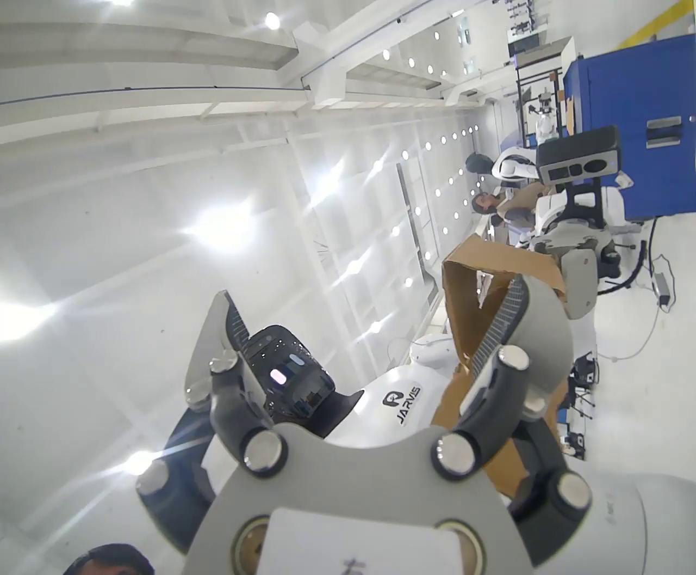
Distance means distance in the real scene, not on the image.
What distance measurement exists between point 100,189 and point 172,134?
1015mm

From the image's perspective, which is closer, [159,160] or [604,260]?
[604,260]

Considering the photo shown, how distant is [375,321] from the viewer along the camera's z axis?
198.46 inches

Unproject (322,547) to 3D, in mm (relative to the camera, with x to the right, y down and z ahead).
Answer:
(-6, 49, 45)

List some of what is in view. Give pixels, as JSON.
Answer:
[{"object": "carton", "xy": [462, 294]}]

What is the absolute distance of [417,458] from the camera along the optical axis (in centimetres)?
5.9

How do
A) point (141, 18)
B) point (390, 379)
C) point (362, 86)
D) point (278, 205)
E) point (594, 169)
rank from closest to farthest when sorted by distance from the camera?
point (594, 169) → point (390, 379) → point (141, 18) → point (278, 205) → point (362, 86)

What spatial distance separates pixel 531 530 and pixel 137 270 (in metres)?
3.541

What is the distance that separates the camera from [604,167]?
0.739 ft

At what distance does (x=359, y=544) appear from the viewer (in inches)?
1.80

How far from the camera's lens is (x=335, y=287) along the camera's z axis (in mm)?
4462

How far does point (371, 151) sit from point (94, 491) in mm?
6171

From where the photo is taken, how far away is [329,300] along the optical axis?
4.358m

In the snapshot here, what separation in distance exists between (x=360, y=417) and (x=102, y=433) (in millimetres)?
3553

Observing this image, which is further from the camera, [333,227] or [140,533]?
[333,227]

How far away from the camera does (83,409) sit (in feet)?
7.617

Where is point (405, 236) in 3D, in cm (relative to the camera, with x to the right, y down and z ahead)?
(107.4, -89.8, 566.2)

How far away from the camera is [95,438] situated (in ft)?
7.745
